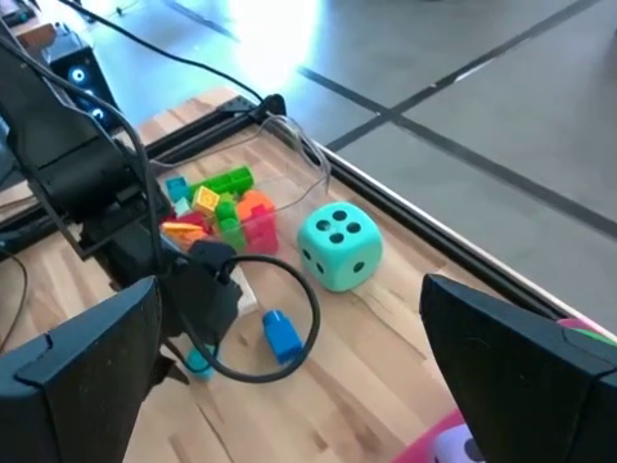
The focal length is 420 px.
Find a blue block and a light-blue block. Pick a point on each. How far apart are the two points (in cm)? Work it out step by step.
Blue block: pixel (279, 329), depth ≈ 47.9 cm
Light-blue block: pixel (338, 233), depth ≈ 49.9 cm
Difference in the image plane ≈ 13.1 cm
Depth difference = 49.9 − 47.9 = 2.0 cm
Total distance = √(difference in the image plane² + depth difference²) = √(13.1² + 2.0²) = 13.3 cm
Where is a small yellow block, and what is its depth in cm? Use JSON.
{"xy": [205, 201], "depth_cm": 60.9}
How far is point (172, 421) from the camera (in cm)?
46.0
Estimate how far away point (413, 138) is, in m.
2.075
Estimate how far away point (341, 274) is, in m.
0.504
